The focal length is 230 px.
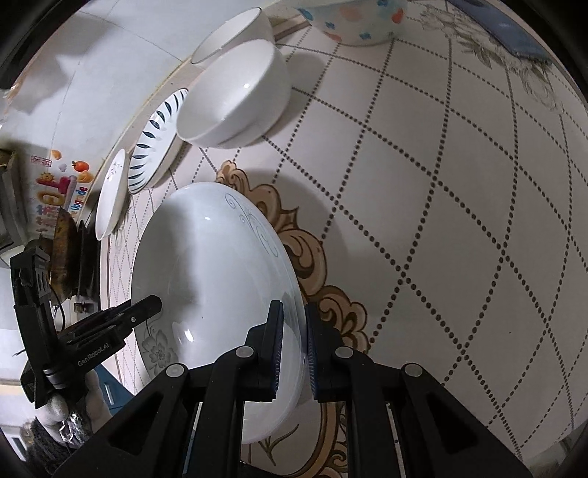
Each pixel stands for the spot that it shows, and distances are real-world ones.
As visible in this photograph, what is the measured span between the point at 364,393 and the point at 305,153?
177 mm

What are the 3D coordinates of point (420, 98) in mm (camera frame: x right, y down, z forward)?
(104, -126, 136)

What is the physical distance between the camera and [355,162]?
0.160 m

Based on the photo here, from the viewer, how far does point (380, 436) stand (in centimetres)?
4.0

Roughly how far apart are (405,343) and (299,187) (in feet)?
0.467

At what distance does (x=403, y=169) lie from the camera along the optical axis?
14.2 cm

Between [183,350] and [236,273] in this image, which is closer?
[236,273]

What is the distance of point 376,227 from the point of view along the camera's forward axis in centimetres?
14.9

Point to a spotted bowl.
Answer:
(352, 19)

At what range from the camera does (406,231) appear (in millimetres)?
139

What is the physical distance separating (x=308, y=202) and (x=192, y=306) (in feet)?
0.454

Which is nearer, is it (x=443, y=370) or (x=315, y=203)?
(x=443, y=370)

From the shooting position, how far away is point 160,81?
0.285 metres

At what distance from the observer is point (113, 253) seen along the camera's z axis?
0.390 metres

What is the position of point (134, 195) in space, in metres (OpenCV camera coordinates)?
(-0.312, -0.107, 0.355)

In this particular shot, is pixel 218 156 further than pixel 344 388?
Yes

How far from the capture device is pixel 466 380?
0.104 m

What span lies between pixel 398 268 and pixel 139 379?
17.93 inches
